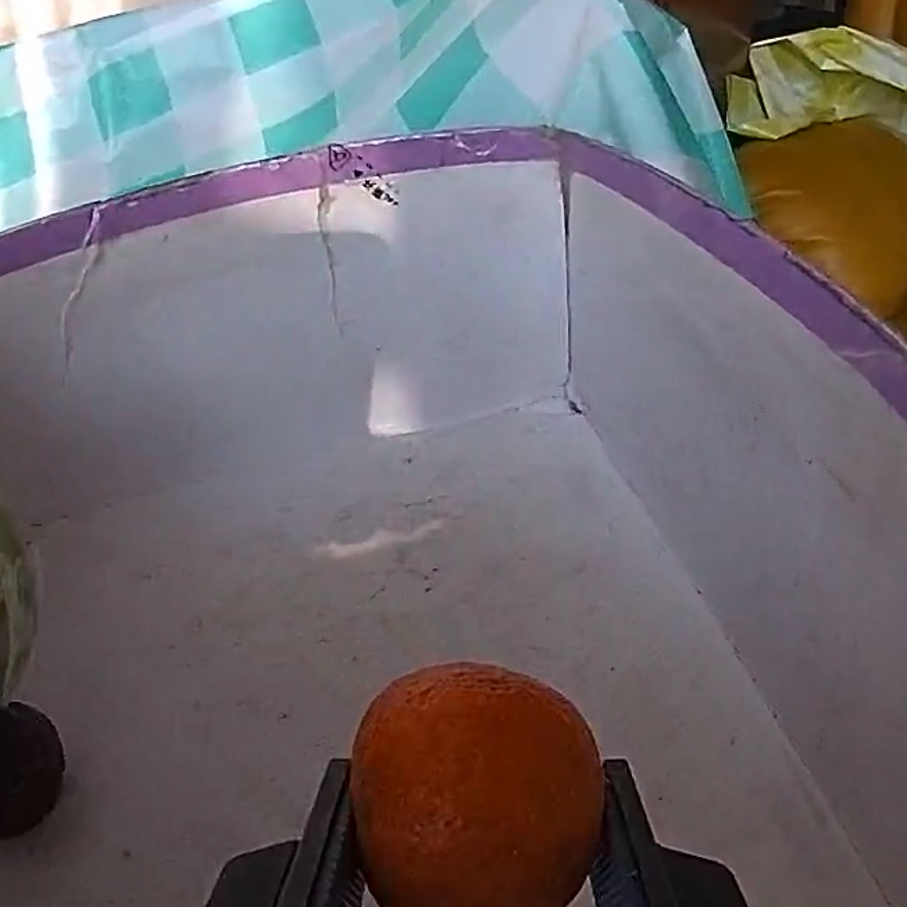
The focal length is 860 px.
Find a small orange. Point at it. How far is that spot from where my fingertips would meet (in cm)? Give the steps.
Where the fingertips would meet: at (482, 814), depth ≈ 12.9 cm
Small orange: at (472, 781), depth ≈ 9.6 cm
Forward = object depth - fingertip depth = 9.6 - 12.9 = -3.3 cm
Right of the fingertips ≈ -0.1 cm
Down from the fingertips ≈ -1.3 cm
Total distance = √(forward² + right² + down²) = √((-3.3)² + (-0.1)² + (-1.3)²) = 3.5 cm
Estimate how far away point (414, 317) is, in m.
0.311
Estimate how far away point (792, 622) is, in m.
0.220
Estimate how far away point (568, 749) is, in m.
0.102
